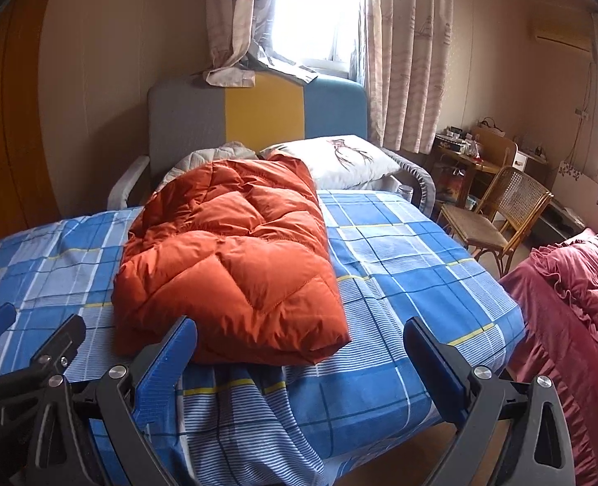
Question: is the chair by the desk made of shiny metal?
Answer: no, the chair looks like it has a wooden frame with a woven back.

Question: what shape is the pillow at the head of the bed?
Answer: roughly rectangular

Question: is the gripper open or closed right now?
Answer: it's open, with its jaws spread apart.

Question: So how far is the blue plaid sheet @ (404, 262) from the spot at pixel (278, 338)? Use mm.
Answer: About 309mm.

